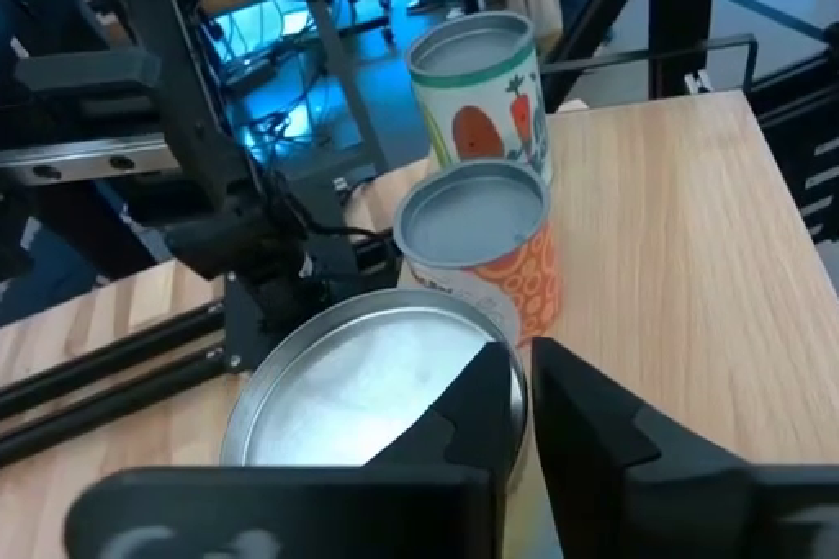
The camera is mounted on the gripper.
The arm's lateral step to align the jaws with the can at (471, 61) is 1 cm to the left.
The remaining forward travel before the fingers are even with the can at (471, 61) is 14 cm.
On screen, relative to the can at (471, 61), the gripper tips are lower.
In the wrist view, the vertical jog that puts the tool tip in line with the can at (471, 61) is 6 cm up.
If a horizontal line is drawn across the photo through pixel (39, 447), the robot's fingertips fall above it.
